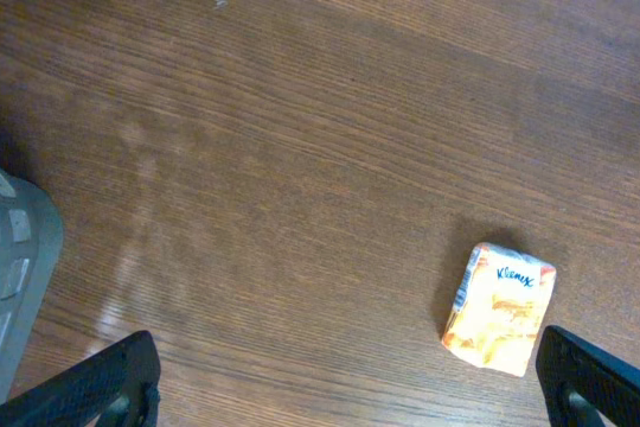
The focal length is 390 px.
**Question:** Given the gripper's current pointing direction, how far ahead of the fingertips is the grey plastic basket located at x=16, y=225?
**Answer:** 10.8 cm

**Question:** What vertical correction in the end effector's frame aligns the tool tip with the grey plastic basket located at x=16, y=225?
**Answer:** Down 2.3 cm

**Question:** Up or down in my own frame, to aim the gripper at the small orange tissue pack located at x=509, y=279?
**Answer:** Down

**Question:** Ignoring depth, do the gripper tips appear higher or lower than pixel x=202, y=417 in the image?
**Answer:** Higher

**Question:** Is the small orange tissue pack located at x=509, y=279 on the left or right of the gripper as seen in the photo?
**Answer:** Right

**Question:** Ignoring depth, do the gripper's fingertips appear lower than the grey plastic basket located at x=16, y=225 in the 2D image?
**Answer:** Yes

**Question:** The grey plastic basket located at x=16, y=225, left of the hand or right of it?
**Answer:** Left

